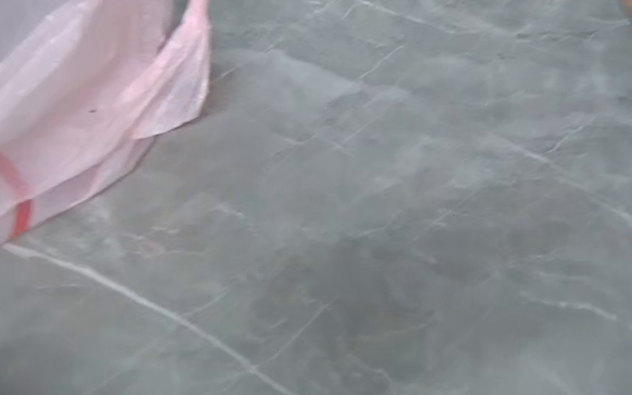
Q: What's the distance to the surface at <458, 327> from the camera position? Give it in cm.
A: 27.9 cm
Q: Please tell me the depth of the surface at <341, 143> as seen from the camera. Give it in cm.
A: 34.7 cm
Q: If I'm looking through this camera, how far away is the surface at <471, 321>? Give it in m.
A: 0.280 m
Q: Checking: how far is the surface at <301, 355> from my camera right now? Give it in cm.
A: 28.2 cm
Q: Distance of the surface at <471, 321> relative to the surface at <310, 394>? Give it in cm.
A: 9.4 cm
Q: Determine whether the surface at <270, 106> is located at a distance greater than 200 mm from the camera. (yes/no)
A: Yes
